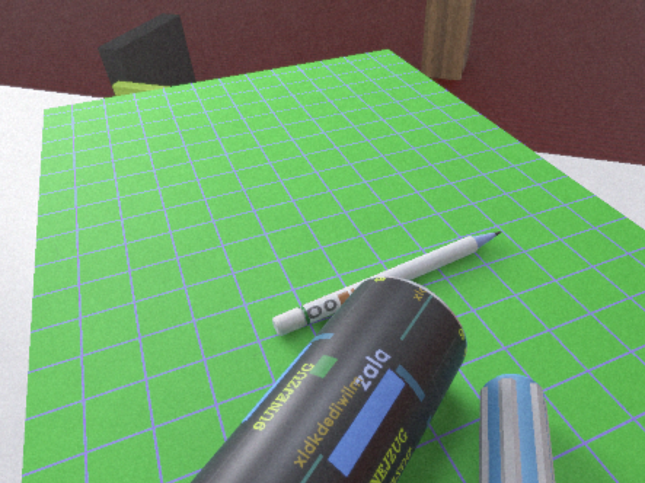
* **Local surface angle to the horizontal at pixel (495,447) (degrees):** 54°
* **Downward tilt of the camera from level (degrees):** 39°
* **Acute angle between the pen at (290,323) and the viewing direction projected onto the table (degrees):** 66°
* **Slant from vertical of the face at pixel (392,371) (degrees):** 62°
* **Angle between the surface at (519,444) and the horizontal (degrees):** 8°
